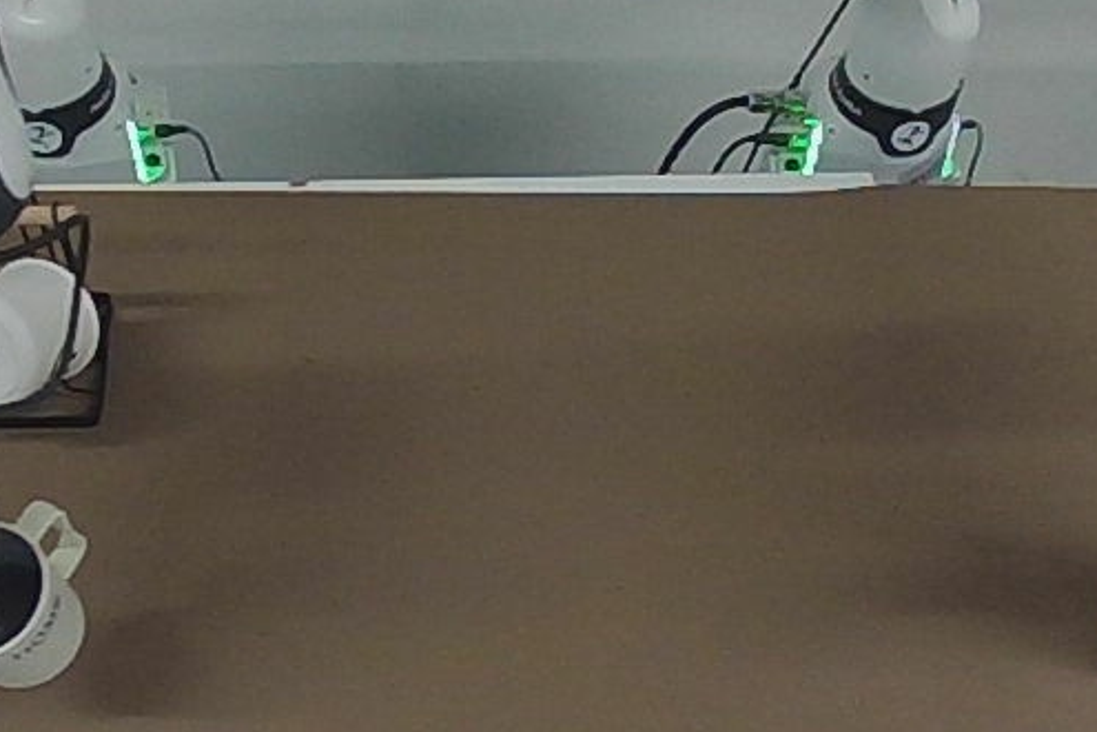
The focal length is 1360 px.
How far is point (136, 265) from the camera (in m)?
1.186
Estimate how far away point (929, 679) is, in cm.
96.6
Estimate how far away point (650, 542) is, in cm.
102.9
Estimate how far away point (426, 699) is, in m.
0.949
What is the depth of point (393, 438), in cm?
108.3
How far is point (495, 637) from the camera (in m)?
0.980
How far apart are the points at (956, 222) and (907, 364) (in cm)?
17.6
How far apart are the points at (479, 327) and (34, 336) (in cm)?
37.1
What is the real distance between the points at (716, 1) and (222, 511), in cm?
115.7
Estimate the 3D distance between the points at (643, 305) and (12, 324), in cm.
51.9
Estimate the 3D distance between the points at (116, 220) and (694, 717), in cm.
67.0
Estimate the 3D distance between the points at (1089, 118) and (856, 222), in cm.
103.0
